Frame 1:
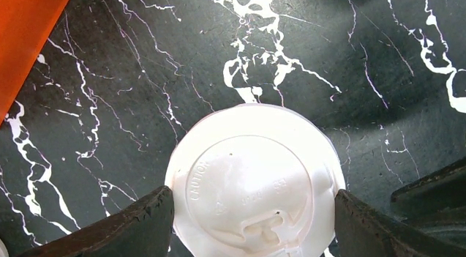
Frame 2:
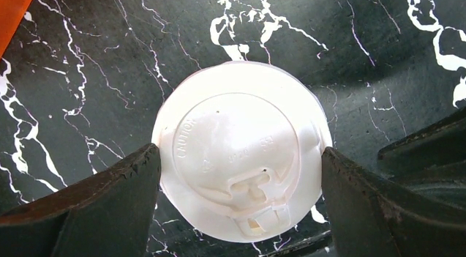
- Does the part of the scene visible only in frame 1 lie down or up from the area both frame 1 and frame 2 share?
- up
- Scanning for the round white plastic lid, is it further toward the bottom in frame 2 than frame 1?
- no
